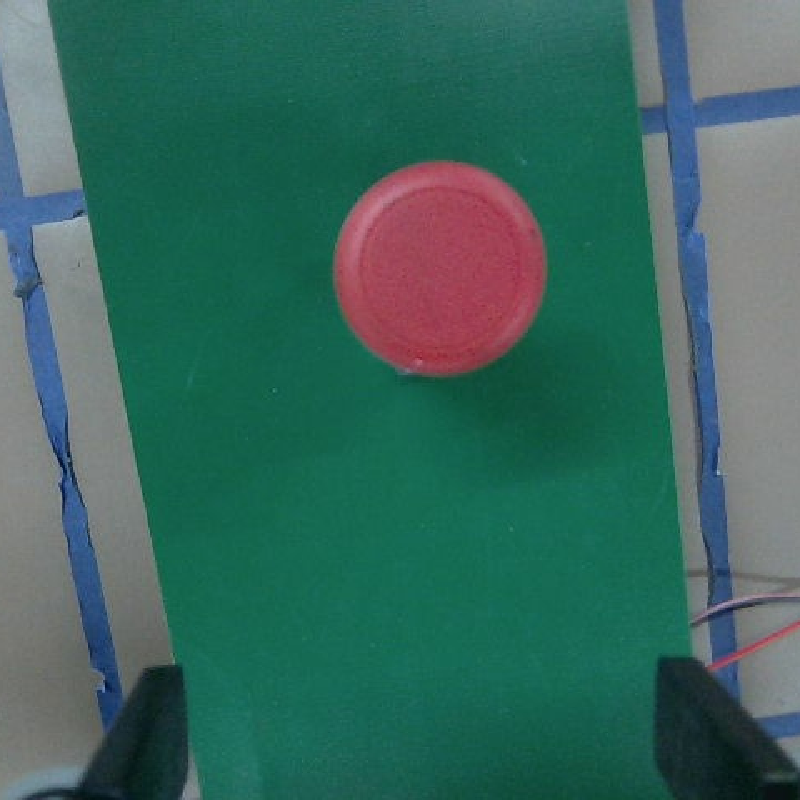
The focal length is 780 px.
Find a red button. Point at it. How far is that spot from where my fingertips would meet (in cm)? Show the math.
Where the fingertips would meet: pixel (415, 679), depth ≈ 16.0 cm
Red button: pixel (442, 262), depth ≈ 17.3 cm
Forward = object depth - fingertip depth = 17.3 - 16.0 = 1.3 cm
Right of the fingertips ≈ 0.7 cm
Down from the fingertips ≈ -8.8 cm
Distance = √(forward² + right² + down²) = √(1.3² + 0.7² + (-8.8)²) = 8.9 cm
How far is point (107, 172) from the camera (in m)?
0.20
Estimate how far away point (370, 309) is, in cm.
17.5
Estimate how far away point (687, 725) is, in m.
0.13
